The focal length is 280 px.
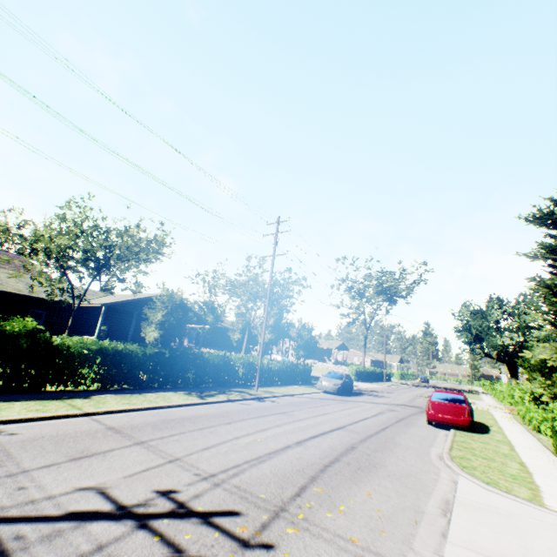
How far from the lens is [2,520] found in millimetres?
3494

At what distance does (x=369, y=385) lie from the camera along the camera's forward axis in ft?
113

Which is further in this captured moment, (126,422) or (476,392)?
(476,392)

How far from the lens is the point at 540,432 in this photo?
14742mm

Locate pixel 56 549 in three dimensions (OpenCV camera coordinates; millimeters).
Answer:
(-2504, 3053, 3137)

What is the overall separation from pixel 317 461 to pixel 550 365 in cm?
1249

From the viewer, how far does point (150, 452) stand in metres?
6.14

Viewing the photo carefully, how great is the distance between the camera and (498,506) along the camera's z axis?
18.0 ft

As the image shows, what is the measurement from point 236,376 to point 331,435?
39.7ft

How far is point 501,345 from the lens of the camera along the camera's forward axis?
35344mm

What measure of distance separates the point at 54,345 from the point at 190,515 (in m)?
10.1

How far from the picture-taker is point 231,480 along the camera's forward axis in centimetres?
529

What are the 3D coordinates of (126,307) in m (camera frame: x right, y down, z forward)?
(-12.25, 2.35, 22.47)

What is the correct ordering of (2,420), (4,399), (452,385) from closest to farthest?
1. (2,420)
2. (4,399)
3. (452,385)

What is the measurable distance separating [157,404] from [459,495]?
954 cm

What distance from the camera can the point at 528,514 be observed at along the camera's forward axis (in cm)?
529

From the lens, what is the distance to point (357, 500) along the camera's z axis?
5082 millimetres

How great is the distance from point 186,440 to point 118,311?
21242mm

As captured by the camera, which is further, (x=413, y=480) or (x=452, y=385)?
(x=452, y=385)

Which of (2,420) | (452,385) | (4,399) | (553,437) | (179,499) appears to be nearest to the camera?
(179,499)

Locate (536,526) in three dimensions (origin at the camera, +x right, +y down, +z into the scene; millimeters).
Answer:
(4524, 4341, 4883)

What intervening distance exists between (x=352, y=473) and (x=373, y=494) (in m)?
0.95

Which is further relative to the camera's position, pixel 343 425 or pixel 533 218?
pixel 533 218
